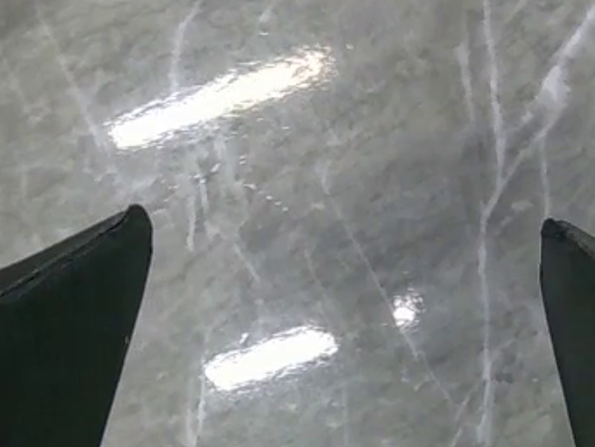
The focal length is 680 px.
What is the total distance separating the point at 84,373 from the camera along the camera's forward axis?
0.12 m

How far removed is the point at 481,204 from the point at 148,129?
0.15 metres

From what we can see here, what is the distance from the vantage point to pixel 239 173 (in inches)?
12.14

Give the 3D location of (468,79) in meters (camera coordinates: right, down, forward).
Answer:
(0.077, -0.064, 0.294)

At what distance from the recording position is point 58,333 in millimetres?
113

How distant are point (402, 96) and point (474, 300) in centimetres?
9.8

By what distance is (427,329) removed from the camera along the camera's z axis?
31.2 cm

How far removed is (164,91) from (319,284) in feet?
0.36

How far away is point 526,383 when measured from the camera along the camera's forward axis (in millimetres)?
312

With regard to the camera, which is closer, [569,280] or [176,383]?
[569,280]

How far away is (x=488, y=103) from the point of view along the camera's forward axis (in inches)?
11.63

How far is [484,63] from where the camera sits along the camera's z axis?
293 millimetres

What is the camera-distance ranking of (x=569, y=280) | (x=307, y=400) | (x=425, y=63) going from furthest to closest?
1. (x=307, y=400)
2. (x=425, y=63)
3. (x=569, y=280)

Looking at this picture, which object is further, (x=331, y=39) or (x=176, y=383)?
(x=176, y=383)

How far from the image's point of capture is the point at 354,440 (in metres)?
0.32

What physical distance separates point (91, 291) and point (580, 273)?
0.09 meters

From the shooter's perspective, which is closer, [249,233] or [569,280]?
[569,280]

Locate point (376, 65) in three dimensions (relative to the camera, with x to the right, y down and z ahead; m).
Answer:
(0.035, -0.070, 0.297)

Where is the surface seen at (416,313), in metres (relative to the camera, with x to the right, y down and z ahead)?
(0.054, 0.041, 0.311)

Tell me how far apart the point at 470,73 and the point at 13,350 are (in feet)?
0.79

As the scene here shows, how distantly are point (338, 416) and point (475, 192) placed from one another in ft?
0.39

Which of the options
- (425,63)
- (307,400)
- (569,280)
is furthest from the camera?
(307,400)

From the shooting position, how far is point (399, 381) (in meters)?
0.32
